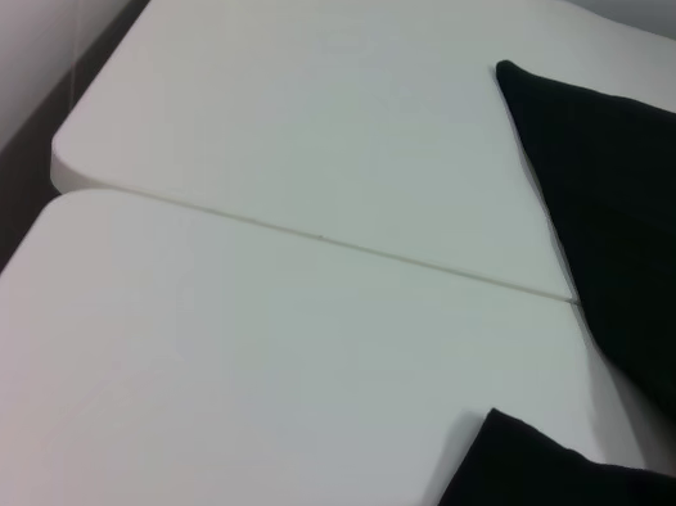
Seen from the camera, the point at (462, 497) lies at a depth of 277 millimeters.
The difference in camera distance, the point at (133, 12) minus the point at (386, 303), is 262 millimeters.
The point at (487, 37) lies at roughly 704 millimeters from the camera.
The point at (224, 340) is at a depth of 308 millimeters.
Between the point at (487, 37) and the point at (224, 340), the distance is 490 millimeters.
